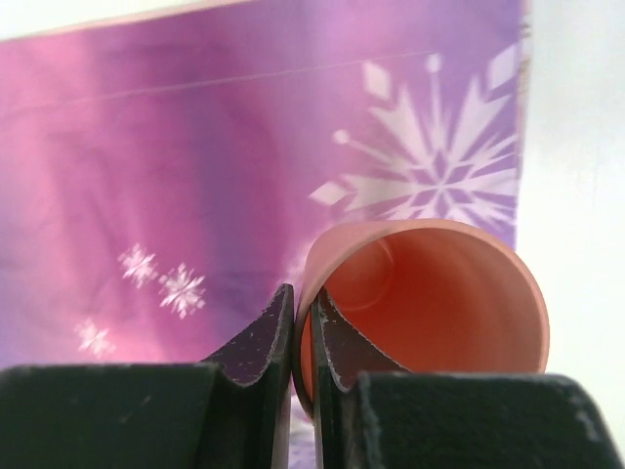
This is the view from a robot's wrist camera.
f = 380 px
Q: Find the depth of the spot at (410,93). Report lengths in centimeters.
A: Depth: 25.0 cm.
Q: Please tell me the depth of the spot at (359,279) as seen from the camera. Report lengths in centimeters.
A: I'd estimate 23.2 cm.
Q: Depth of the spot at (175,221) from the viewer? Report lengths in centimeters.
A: 30.7 cm.
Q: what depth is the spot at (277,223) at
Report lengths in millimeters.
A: About 296 mm.
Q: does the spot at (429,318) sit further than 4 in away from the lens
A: yep
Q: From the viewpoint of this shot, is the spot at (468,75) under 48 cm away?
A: yep
